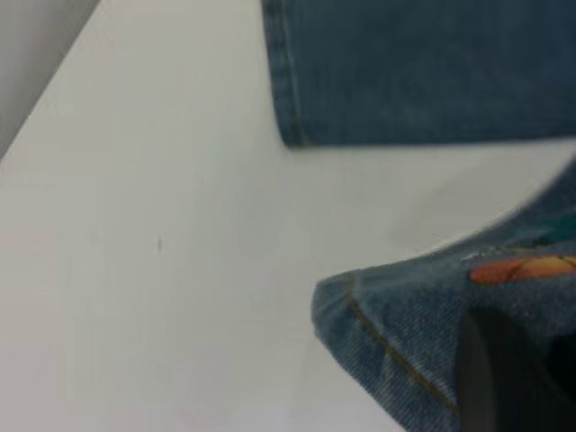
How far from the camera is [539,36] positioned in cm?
27.6

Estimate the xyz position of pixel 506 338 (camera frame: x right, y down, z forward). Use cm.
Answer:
(4.2, 2.3, 10.9)

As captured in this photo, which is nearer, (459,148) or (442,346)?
(442,346)

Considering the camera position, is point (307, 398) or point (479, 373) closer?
point (479, 373)

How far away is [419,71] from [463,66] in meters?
0.02

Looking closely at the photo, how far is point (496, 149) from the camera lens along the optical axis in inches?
11.01

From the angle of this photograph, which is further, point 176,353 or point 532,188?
point 176,353

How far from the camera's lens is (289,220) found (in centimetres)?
34.1

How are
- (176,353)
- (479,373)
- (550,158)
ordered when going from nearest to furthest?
(479,373) < (550,158) < (176,353)

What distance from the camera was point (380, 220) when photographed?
0.31 meters

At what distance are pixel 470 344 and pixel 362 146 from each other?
22.1 cm

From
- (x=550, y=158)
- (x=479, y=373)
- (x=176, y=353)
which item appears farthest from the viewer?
(x=176, y=353)

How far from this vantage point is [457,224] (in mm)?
286

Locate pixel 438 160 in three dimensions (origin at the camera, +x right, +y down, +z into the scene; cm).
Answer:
(7.7, -3.3, 29.5)

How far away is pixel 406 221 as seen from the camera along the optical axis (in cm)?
30.1

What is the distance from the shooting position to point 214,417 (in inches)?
13.83

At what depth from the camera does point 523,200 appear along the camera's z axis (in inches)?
10.60

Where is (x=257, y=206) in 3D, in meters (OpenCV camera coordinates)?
(-0.023, -0.010, 0.355)

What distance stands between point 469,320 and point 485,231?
170 mm

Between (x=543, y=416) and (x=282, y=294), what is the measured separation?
10.10 inches

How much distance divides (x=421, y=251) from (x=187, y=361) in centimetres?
17.6

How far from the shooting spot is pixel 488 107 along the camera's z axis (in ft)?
0.94
